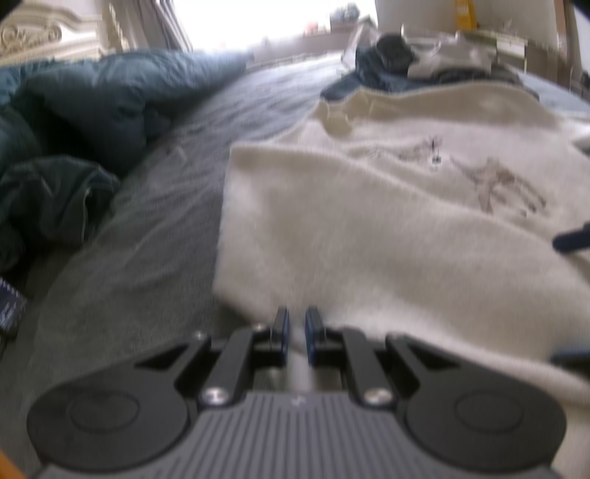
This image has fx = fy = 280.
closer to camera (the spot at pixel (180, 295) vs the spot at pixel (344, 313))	the spot at pixel (344, 313)
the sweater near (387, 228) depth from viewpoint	19 centimetres
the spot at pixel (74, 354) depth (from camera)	18 centimetres
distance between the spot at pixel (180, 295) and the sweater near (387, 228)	17 centimetres
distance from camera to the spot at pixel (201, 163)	40 centimetres
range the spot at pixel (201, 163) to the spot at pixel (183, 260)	22 centimetres
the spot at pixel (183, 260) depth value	24 centimetres
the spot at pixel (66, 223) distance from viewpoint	31 centimetres
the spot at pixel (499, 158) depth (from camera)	23 centimetres
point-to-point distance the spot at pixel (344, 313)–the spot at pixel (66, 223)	42 centimetres
